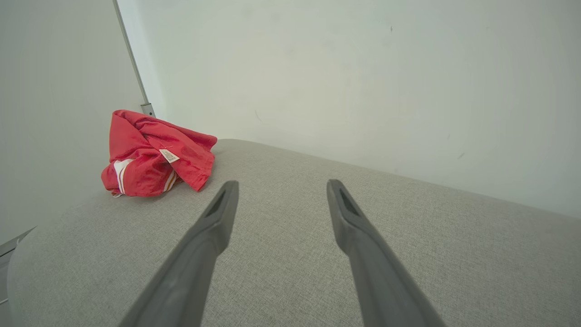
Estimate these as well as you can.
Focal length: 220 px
Measured across, the garment at column 154, row 156 comes to 131 mm.
The longest visible dimension of the garment at column 154, row 156 is 185 mm.
